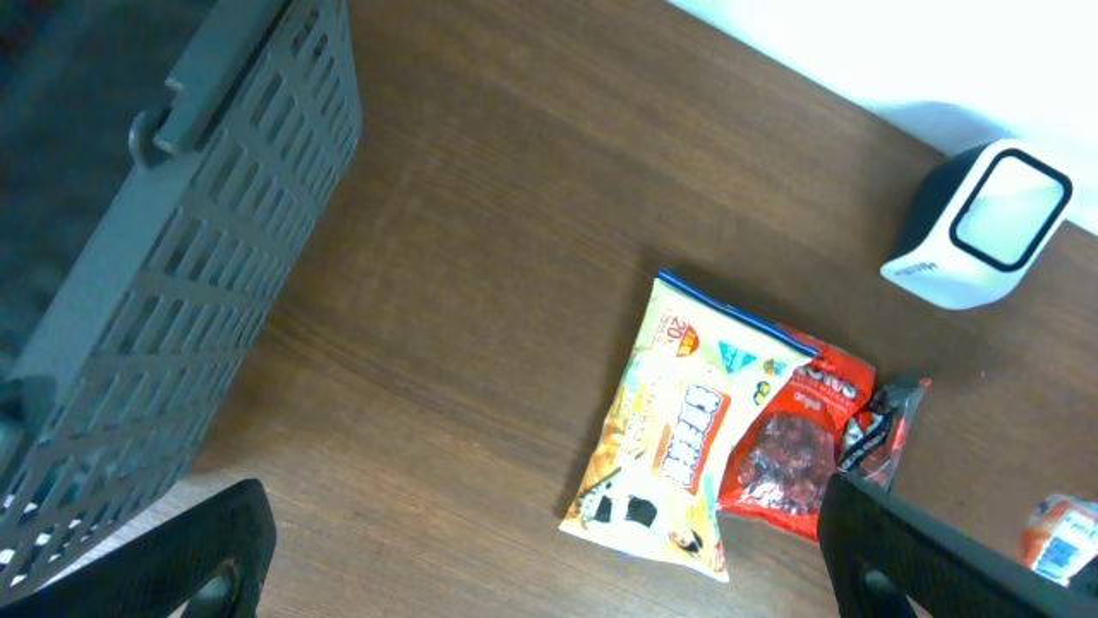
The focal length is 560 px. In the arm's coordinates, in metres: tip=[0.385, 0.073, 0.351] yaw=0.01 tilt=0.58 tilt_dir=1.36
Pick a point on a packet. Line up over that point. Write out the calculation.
Packet: pixel (1057, 551)
Going straight down, the gripper lands at: (486, 401)
Offset right in the image ~ 0.338 m
Offset up in the image ~ -0.081 m
Image right, in the arm's axes = (cos(yaw), sin(yaw)) = (cos(0.01), sin(0.01)) = (1.000, 0.010)
Image up, in the arm's axes = (-sin(yaw), cos(yaw)) = (-0.010, 1.000)
Move = offset right * image right + offset up * image up = 0.338 * (1.000, 0.010) + (-0.081) * (-0.010, 1.000) = (0.339, -0.078) m
Goal = tip + move = (0.385, 0.073) + (0.339, -0.078) = (0.724, -0.005) m
Distance to move = sqrt(0.339**2 + (-0.078)**2) = 0.348 m
Lined up already (within 0.02 m)? 0.348 >= 0.02, so no
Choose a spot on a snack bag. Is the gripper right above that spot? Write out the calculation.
Snack bag: pixel (714, 359)
Going straight down, the gripper lands at: (486, 401)
Offset right in the image ~ 0.174 m
Offset up in the image ~ 0.034 m
Image right, in the arm's axes = (cos(yaw), sin(yaw)) = (cos(0.01), sin(0.01)) = (1.000, 0.010)
Image up, in the arm's axes = (-sin(yaw), cos(yaw)) = (-0.010, 1.000)
Move = offset right * image right + offset up * image up = 0.174 * (1.000, 0.010) + 0.034 * (-0.010, 1.000) = (0.174, 0.036) m
Goal = tip + move = (0.385, 0.073) + (0.174, 0.036) = (0.559, 0.109) m
Distance to move = sqrt(0.174**2 + 0.036**2) = 0.178 m
Lined up (within 0.02 m)? 0.178 >= 0.02, so no
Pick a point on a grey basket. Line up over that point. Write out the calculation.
Grey basket: pixel (146, 265)
Going straight down, the gripper lands at: (486, 401)
Offset right in the image ~ -0.139 m
Offset up in the image ~ 0.063 m
Image right, in the arm's axes = (cos(yaw), sin(yaw)) = (cos(0.01), sin(0.01)) = (1.000, 0.010)
Image up, in the arm's axes = (-sin(yaw), cos(yaw)) = (-0.010, 1.000)
Move = offset right * image right + offset up * image up = -0.139 * (1.000, 0.010) + 0.063 * (-0.010, 1.000) = (-0.140, 0.062) m
Goal = tip + move = (0.385, 0.073) + (-0.140, 0.062) = (0.245, 0.135) m
Distance to move = sqrt((-0.140)**2 + 0.062**2) = 0.153 m
Lined up already (within 0.02 m)? 0.153 >= 0.02, so no
